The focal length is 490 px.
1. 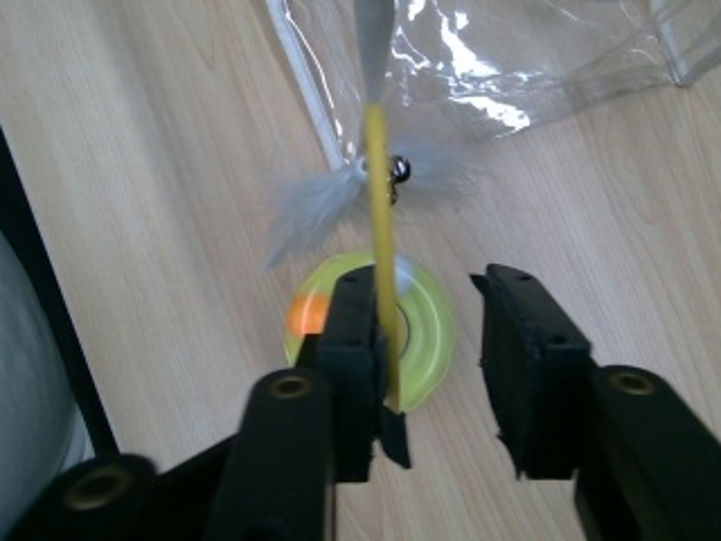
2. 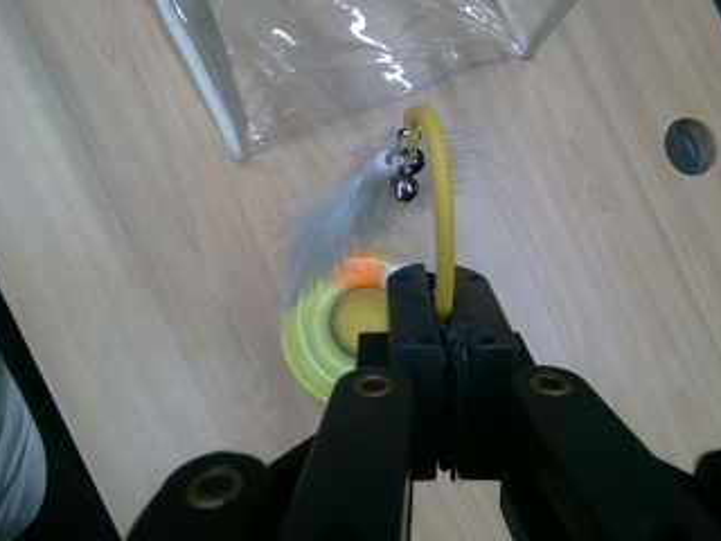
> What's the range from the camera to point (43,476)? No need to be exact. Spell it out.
forty centimetres
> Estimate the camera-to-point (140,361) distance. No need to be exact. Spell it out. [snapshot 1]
twenty-nine centimetres
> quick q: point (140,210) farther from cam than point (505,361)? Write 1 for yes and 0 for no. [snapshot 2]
1
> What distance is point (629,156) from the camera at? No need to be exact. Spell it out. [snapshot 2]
thirty-eight centimetres
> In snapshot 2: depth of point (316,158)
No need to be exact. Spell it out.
thirty-six centimetres
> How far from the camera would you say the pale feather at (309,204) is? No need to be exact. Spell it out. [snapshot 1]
thirty centimetres
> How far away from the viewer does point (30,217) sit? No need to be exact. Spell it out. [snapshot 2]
thirty-four centimetres
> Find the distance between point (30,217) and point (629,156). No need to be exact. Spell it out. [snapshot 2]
forty-four centimetres
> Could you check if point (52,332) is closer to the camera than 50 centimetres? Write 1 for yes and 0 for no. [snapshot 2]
1
